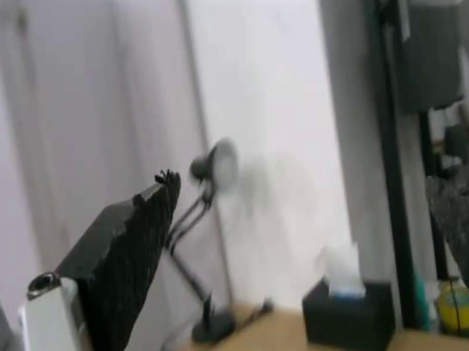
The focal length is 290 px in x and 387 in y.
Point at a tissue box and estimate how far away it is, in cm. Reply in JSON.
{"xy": [353, 324], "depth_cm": 67.8}
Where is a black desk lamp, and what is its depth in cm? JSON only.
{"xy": [215, 170], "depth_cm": 79.5}
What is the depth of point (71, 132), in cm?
97.9
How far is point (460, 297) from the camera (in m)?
0.943
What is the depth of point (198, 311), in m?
1.226
